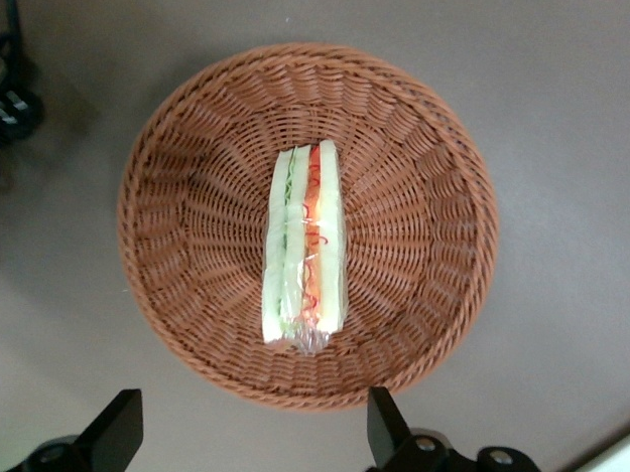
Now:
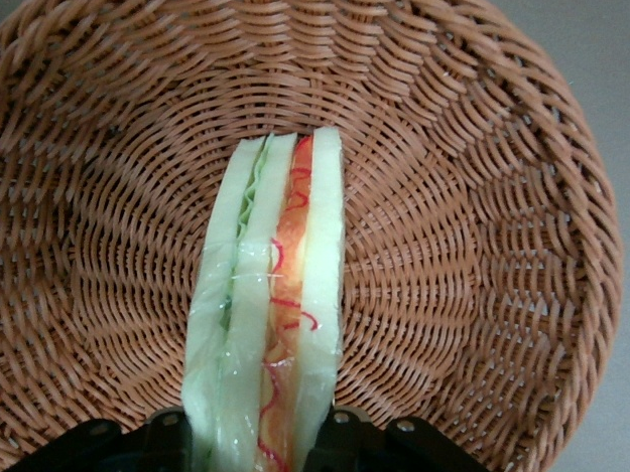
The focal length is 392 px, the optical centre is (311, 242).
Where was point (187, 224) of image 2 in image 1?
[251, 204]
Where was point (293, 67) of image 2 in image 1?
[299, 105]
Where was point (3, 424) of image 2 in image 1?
[168, 324]
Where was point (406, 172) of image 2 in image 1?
[373, 157]
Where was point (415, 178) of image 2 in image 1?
[379, 159]
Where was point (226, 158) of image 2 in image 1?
[268, 163]
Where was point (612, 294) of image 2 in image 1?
[492, 211]
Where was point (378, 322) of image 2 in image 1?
[369, 248]
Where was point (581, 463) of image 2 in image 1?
[517, 327]
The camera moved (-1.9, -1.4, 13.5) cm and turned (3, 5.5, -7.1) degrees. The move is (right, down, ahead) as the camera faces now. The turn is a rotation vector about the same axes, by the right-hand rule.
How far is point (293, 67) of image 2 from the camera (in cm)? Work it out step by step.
Match in image 1: (299, 105)
Lens distortion: small
Corrected for the turn = (299, 105) rotated by (-3, -5.5, 7.1) degrees = (277, 124)
Parallax in y = 124 − 67 = 57 px
Pixels from centre = 124 − 242 = -118 px
Depth = (focal length × move down − pixels from centre × move ahead) / parallax = (392 × (-1.4) − (-118) × 13.5) / 57 = (-548.8 − (-1593)) / 57 = 1044.2 / 57 = 18.3 cm
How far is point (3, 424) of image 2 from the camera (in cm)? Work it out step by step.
Match in image 1: (168, 324)
Lens distortion: small
Corrected for the turn = (168, 324) rotated by (-3, -5.5, 7.1) degrees = (111, 328)
Parallax in x = 111 − 3 = 108 px
Pixels from centre = 111 − 311 = -200 px
Depth = (focal length × move right − pixels from centre × move ahead) / parallax = (392 × (-1.9) − (-200) × 13.5) / 108 = (-744.8 − (-2700)) / 108 = 1955.2 / 108 = 18.1 cm
